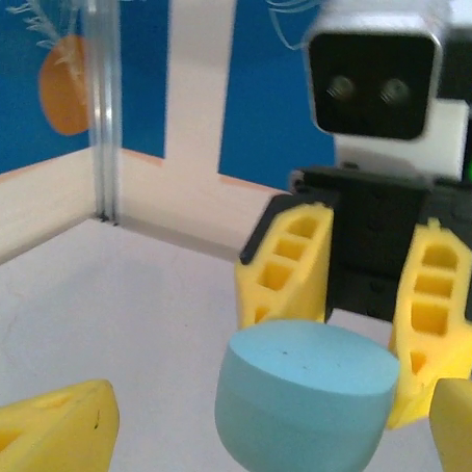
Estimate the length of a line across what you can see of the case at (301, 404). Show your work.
True size ≈ 3.7 cm
Endpoints: (217, 385), (384, 424)
Size in the image = √((384 - 217)² + (424 - 385)²) = 171 px
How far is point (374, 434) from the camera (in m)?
0.08
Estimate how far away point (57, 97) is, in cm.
66.9
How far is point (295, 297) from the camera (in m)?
0.13
